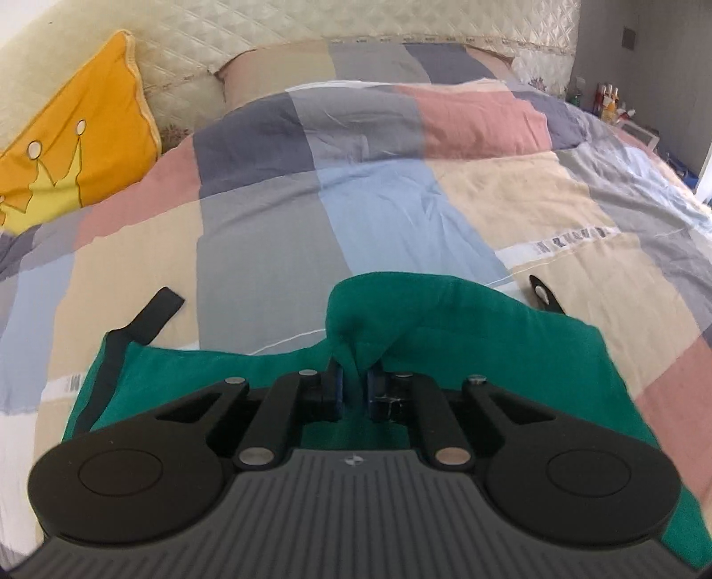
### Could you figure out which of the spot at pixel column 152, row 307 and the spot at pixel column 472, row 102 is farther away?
Of the spot at pixel column 152, row 307 and the spot at pixel column 472, row 102, the more distant from the viewpoint is the spot at pixel column 472, row 102.

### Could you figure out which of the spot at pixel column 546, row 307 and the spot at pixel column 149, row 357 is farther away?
Of the spot at pixel column 546, row 307 and the spot at pixel column 149, row 357, the more distant from the viewpoint is the spot at pixel column 546, row 307.

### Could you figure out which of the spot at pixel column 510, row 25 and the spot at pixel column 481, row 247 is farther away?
Of the spot at pixel column 510, row 25 and the spot at pixel column 481, row 247, the more distant from the viewpoint is the spot at pixel column 510, row 25.

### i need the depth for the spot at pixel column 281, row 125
From the lens, the spot at pixel column 281, row 125 is about 17.1 inches away.

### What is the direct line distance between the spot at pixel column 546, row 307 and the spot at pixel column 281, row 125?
The Euclidean distance from the spot at pixel column 546, row 307 to the spot at pixel column 281, row 125 measures 16.3 inches.

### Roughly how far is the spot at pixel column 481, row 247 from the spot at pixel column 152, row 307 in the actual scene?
As the crow flies, the spot at pixel column 481, row 247 to the spot at pixel column 152, row 307 is 14.8 inches.

